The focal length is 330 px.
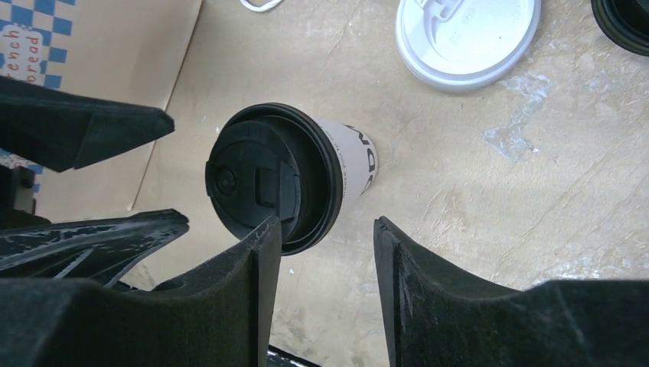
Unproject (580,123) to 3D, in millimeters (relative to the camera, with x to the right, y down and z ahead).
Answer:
(163, -43, 214)

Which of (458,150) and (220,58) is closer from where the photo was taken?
(458,150)

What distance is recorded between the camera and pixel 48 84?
0.892 feet

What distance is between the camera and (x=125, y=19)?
0.937ft

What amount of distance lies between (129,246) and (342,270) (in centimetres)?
20.3

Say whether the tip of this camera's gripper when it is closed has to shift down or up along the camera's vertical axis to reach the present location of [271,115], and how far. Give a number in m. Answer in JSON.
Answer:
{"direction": "up", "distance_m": 0.055}

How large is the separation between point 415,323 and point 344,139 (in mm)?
145

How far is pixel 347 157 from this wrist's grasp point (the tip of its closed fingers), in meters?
0.060

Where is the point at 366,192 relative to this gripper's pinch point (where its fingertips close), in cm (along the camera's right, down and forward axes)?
(3.2, -1.2, 13.8)

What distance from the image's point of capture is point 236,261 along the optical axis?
0.300 feet

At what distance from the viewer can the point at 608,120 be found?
8.18 inches

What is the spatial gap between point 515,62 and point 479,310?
22.1 centimetres

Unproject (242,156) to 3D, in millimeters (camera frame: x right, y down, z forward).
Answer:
(-47, -18, 178)

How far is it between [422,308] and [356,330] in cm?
26.9

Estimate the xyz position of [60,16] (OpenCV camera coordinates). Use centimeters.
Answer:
(-20.6, -13.1, 25.0)

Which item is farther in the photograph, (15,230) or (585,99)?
(585,99)

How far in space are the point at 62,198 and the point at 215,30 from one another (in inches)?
9.44

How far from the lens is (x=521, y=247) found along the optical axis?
24.2 cm

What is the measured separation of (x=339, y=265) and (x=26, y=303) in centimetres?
28.9

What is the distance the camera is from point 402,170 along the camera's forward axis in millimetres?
271

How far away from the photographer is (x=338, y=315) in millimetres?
323

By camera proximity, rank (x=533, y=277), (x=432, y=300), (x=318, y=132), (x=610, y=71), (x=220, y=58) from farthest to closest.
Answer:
(x=220, y=58)
(x=533, y=277)
(x=610, y=71)
(x=318, y=132)
(x=432, y=300)

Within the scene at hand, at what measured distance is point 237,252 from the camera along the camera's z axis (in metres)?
0.100

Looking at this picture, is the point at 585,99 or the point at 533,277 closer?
the point at 585,99

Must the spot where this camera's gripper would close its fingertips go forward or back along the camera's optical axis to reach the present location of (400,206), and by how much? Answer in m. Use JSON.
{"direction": "forward", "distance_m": 0.127}

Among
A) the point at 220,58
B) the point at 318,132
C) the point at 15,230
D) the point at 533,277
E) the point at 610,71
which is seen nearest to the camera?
the point at 15,230

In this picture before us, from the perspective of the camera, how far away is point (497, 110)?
0.766ft
